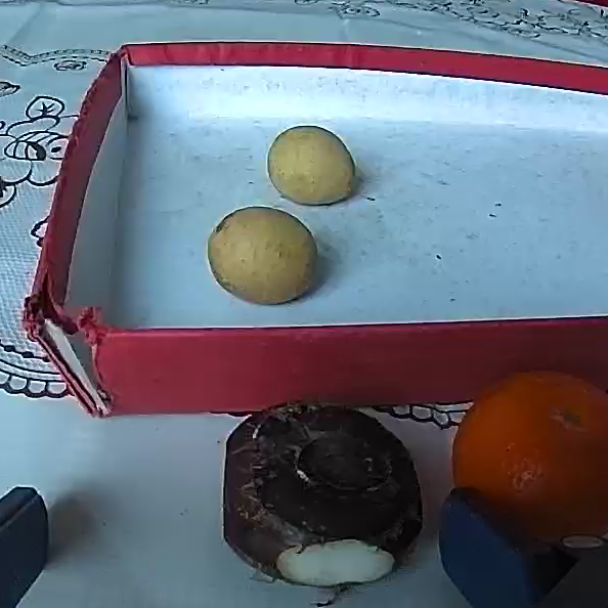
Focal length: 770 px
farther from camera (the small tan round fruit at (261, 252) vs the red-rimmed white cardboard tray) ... the red-rimmed white cardboard tray
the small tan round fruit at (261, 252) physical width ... 3.1 centimetres
